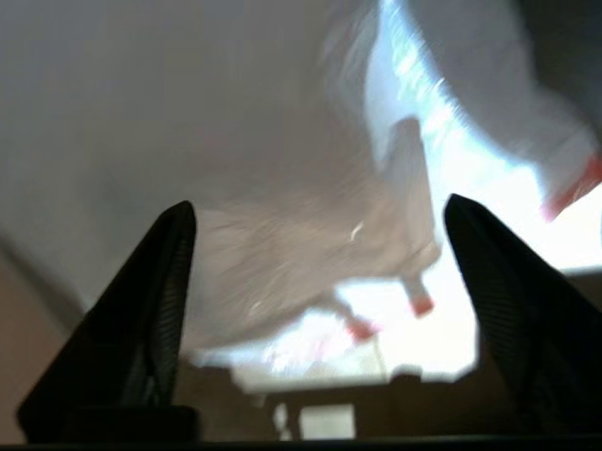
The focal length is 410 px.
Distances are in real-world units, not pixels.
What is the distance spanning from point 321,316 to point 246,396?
0.587 feet

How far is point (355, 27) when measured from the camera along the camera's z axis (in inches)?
12.50

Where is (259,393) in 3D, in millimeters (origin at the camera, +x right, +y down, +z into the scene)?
(-54, 223, 545)

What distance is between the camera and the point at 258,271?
1.453 feet

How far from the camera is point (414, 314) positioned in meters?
0.452

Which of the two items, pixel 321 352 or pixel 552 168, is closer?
pixel 552 168

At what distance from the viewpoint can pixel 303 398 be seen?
1.768ft

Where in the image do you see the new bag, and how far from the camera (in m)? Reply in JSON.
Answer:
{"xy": [284, 262], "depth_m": 0.437}

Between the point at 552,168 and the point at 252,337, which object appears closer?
the point at 552,168

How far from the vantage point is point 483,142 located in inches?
14.10

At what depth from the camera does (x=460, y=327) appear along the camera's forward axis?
45.4cm

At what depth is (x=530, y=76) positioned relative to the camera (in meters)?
0.327

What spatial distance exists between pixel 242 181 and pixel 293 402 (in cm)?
31.8

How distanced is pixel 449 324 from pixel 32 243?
46.2 centimetres

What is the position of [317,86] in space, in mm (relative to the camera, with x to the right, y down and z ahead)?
(14, -115, 344)

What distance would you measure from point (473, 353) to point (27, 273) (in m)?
0.493

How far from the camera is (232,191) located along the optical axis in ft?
1.315
